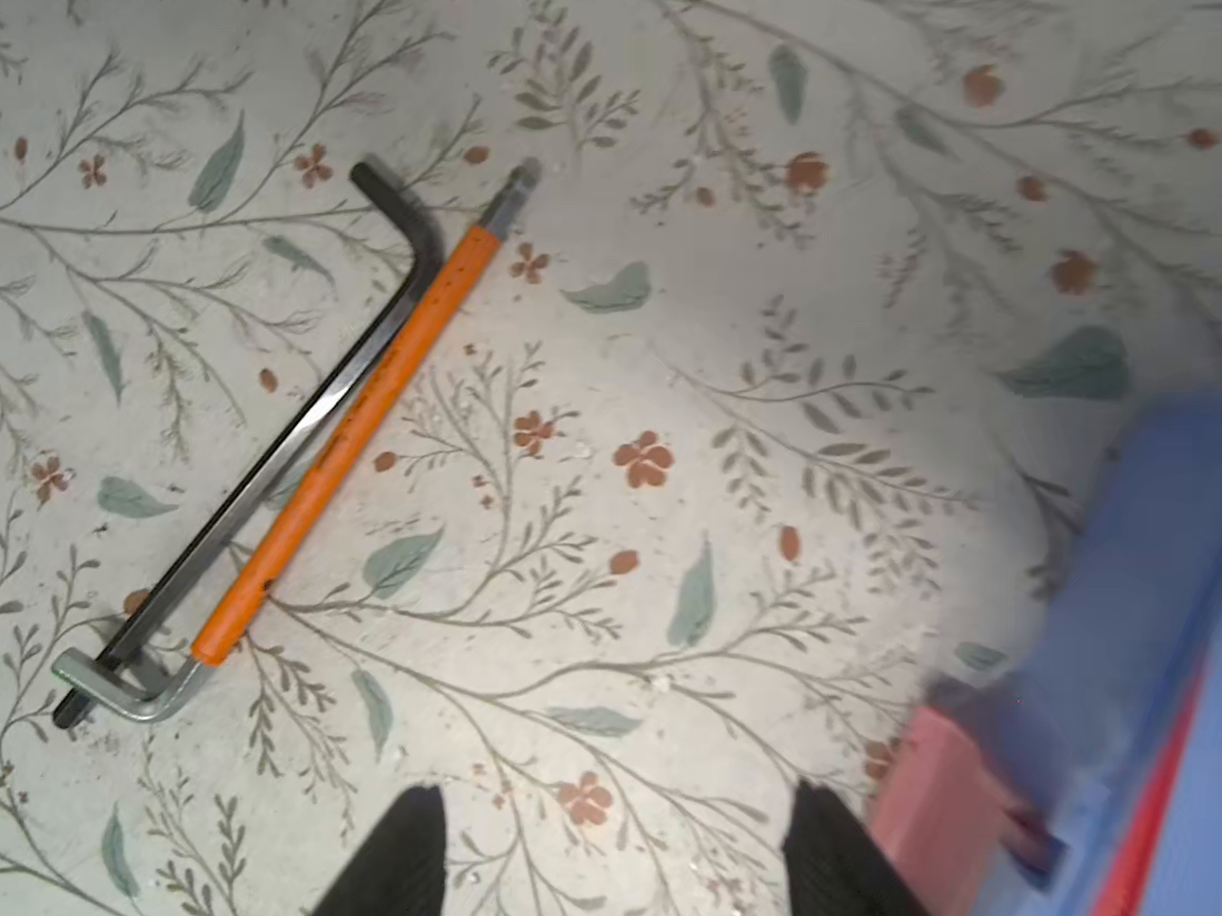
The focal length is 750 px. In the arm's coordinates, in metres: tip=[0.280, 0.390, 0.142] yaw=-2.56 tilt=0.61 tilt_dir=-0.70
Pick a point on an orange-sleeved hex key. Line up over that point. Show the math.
Orange-sleeved hex key: pixel (83, 671)
Spot straight below the gripper: (697, 637)
Offset right in the image ≈ -0.194 m
Offset up in the image ≈ -0.013 m
Image right, in the arm's axes = (cos(yaw), sin(yaw)) = (cos(-2.56), sin(-2.56)) = (-0.836, -0.549)
Image up, in the arm's axes = (-sin(yaw), cos(yaw)) = (0.549, -0.836)
Move = offset right · image right + offset up · image up = -0.194 · (-0.836, -0.549) + (-0.013) · (0.549, -0.836) = (0.155, 0.117) m
Target = tip + move = (0.280, 0.390) + (0.155, 0.117) = (0.435, 0.507) m
Length of the move = √(0.155² + 0.117²) = 0.194 m
Lined up already (within 0.02 m)? 0.194 ≥ 0.02, so no
